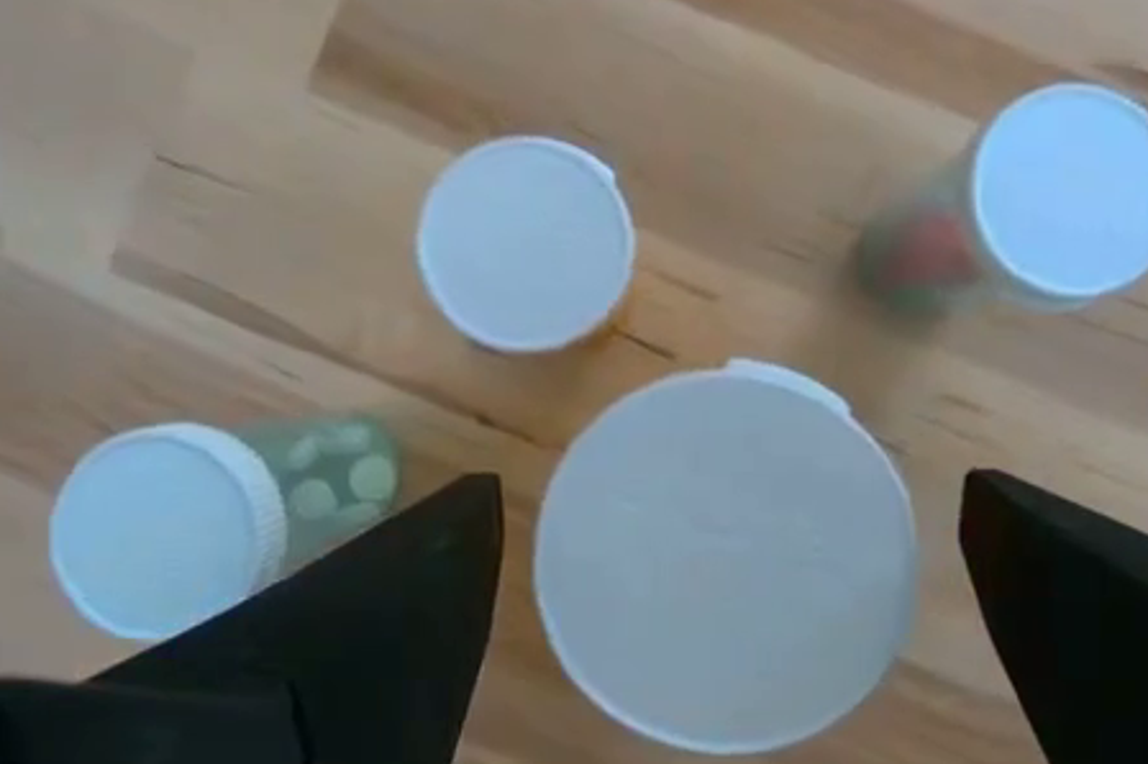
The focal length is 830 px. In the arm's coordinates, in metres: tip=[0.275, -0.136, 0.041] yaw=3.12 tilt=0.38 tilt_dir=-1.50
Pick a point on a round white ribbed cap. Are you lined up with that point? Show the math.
Round white ribbed cap: at (1077, 180)
Going straight down, the gripper lands at: (730, 464)
Offset right in the picture: about 0.040 m
Offset up in the picture: about 0.041 m
Picture right, in the arm's axes = (cos(yaw), sin(yaw)) = (cos(3.12), sin(3.12)) = (-1.000, 0.022)
Picture up, in the arm's axes = (-sin(yaw), cos(yaw)) = (-0.022, -1.000)
Move = offset right * picture right + offset up * picture up = 0.040 * (-1.000, 0.022) + 0.041 * (-0.022, -1.000) = (-0.041, -0.040) m
Target = tip + move = (0.275, -0.136) + (-0.041, -0.040) = (0.234, -0.176) m
Distance to move = sqrt((-0.041)^2 + (-0.040)^2) = 0.057 m
Lined up (within 0.02 m)? 0.057 >= 0.02, so no
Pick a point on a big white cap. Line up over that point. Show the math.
Big white cap: at (759, 665)
Going straight down, the gripper lands at: (730, 464)
Offset right in the picture: about 0.000 m
Offset up in the picture: about -0.013 m
Picture right, in the arm's axes = (cos(yaw), sin(yaw)) = (cos(3.12), sin(3.12)) = (-1.000, 0.022)
Picture up, in the arm's axes = (-sin(yaw), cos(yaw)) = (-0.022, -1.000)
Move = offset right * picture right + offset up * picture up = 0.000 * (-1.000, 0.022) + (-0.013) * (-0.022, -1.000) = (0.000, 0.013) m
Target = tip + move = (0.275, -0.136) + (0.000, 0.013) = (0.275, -0.123) m
Distance to move = sqrt(0.000^2 + 0.013^2) = 0.013 m
Lined up before the move (within 0.02 m)? 0.013 < 0.02, so yes
